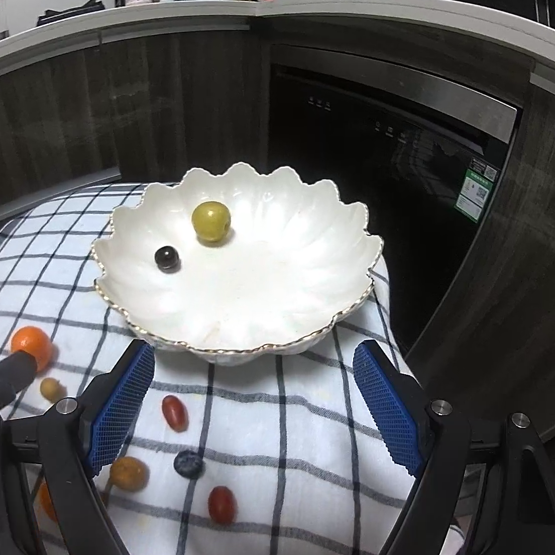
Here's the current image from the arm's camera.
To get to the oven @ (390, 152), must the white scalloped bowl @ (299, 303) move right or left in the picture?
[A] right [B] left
A
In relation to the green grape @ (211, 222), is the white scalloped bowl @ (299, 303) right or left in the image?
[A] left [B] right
B
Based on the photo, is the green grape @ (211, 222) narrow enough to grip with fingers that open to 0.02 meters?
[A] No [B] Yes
A
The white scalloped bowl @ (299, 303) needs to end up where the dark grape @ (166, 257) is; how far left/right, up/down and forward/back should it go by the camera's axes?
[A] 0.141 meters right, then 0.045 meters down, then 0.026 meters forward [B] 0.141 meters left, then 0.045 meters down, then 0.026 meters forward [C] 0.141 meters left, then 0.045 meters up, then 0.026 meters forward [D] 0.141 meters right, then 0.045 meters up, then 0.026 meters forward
C
